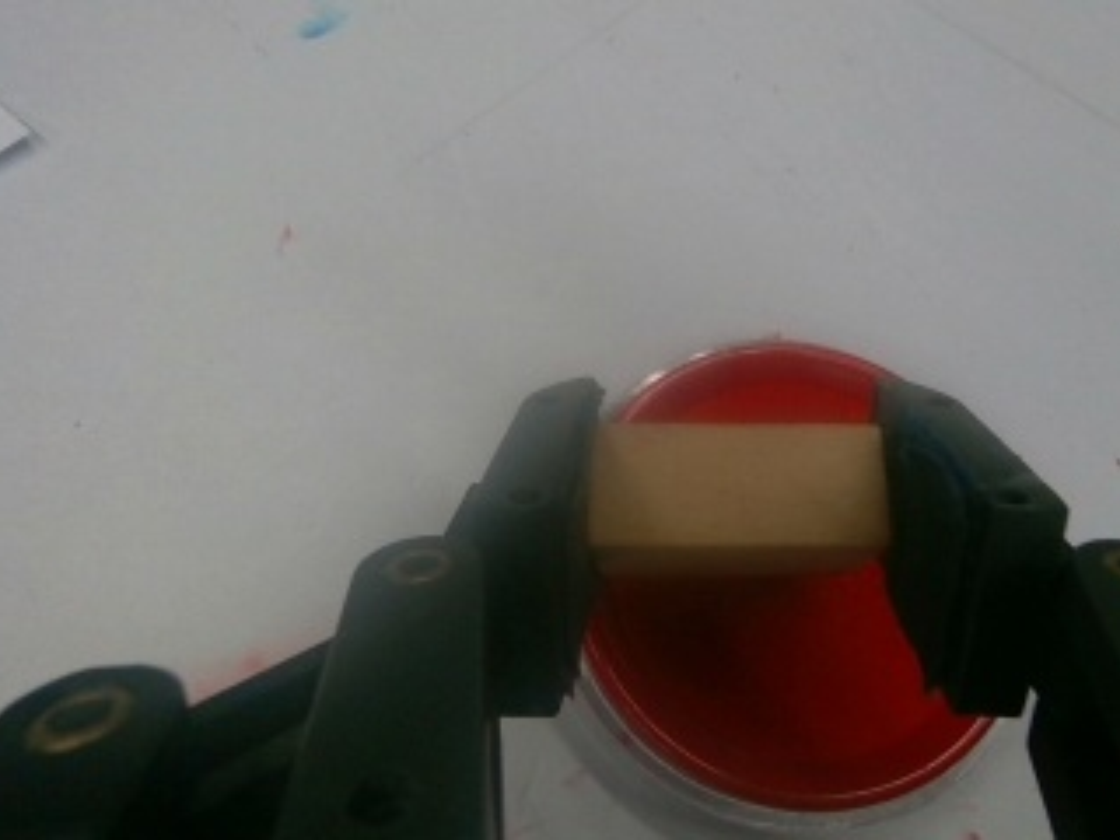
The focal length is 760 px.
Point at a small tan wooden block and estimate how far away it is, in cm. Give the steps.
Location: (740, 502)
Edges: (738, 425), (738, 575)
Size in the image = 575 - 425 = 150 px
Real size ≈ 1.8 cm
Depth = focal length * real size / size in the image = 760 * 1.8 / 150 = 9.1 cm
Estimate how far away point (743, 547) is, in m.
0.09
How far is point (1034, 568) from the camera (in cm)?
7.2
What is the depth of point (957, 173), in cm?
18.0
